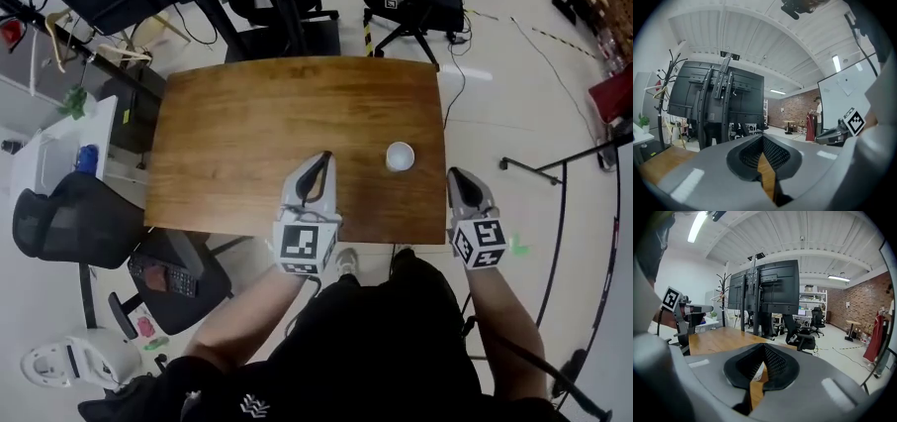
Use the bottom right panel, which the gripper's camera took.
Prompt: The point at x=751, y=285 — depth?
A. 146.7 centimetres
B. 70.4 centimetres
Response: B

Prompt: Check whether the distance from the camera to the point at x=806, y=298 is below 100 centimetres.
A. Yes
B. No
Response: B

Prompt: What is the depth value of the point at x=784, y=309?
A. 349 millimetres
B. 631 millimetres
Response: B

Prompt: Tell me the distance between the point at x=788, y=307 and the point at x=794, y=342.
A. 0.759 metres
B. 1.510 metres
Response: A

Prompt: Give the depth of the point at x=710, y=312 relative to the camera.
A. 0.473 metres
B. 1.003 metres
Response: B

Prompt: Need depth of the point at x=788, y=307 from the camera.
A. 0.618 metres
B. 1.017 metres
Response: A

